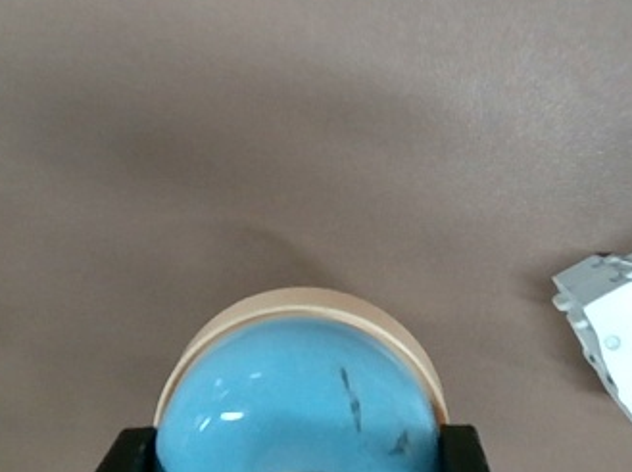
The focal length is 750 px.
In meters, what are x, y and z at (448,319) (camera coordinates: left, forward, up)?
(-0.042, 0.233, -0.026)

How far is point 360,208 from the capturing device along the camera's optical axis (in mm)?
228

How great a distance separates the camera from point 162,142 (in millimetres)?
229

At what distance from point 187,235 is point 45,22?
0.078m

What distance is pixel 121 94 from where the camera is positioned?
22.7 centimetres

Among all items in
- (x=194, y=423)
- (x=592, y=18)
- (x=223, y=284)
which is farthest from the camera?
(x=223, y=284)

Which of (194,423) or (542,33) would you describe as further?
(542,33)

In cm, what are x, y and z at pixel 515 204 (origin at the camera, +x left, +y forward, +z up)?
(-6.1, 22.5, 1.0)

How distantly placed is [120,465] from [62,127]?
123mm

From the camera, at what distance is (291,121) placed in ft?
0.737

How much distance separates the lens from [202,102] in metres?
0.226

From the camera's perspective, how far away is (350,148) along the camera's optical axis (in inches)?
8.86

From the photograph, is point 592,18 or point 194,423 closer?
point 194,423

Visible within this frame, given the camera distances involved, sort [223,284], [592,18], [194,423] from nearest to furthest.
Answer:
[194,423]
[592,18]
[223,284]

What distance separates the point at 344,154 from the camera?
22.6cm

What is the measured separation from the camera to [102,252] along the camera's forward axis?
0.775 feet

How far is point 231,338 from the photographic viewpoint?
0.151 metres

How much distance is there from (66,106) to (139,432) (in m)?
0.114

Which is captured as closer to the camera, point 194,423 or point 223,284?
point 194,423

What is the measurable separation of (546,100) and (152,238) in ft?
0.420

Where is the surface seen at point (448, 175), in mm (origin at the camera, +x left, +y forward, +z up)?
(-40, 225, 19)

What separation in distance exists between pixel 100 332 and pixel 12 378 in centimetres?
3.4

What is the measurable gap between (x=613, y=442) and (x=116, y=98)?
0.190m
